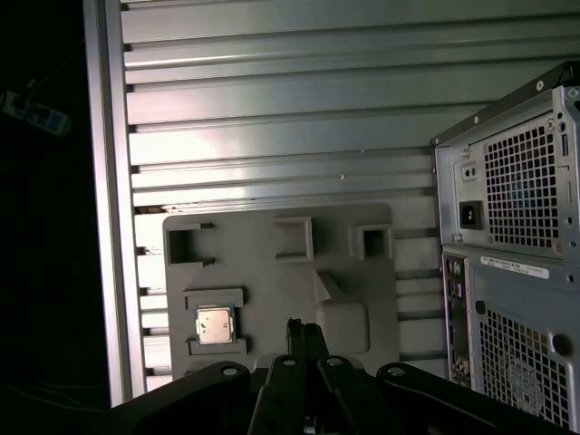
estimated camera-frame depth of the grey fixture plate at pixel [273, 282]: 13.4 inches.
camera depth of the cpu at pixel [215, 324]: 13.0 inches.
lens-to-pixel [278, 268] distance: 13.4 inches.
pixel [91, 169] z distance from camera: 46.7 inches.
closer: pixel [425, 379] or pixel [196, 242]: Pixel [425, 379].
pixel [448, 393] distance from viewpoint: 3.7 inches.
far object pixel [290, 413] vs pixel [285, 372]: Pixel [285, 372].
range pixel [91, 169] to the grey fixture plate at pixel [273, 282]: 42.8 inches.
